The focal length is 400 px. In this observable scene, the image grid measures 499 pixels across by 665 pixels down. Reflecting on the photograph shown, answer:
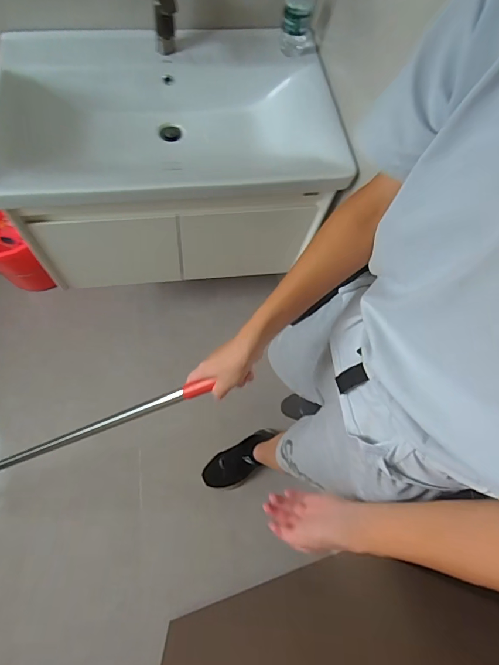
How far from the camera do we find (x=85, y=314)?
135.5cm

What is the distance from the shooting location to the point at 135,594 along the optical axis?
1291 mm

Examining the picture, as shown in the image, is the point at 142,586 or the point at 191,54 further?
the point at 142,586

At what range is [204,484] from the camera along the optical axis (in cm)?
138.0

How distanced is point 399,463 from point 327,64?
93.9cm

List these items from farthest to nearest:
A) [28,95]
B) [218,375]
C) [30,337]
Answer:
[30,337] > [28,95] > [218,375]

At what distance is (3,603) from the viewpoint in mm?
1282

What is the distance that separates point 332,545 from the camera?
58.5 centimetres

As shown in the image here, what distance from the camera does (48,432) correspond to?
137.8 centimetres

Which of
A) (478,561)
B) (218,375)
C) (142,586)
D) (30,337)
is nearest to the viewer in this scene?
(478,561)

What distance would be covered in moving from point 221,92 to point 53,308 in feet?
3.492

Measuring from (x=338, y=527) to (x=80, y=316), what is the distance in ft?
3.621

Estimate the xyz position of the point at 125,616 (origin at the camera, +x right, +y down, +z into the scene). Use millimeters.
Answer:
(-368, 811, 1268)

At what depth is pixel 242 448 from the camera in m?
1.390

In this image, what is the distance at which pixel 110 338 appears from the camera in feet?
4.559

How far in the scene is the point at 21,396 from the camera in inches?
59.21

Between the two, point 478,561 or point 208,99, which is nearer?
point 478,561

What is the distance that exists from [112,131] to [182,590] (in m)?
1.330

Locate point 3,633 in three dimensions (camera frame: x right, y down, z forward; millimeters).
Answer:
(-715, 856, 1245)

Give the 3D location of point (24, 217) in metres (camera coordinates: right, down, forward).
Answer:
(-0.517, -0.266, 0.860)

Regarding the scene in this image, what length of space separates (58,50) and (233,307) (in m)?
0.925

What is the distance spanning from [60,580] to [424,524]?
1.238 m

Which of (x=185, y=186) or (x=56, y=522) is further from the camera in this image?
(x=56, y=522)
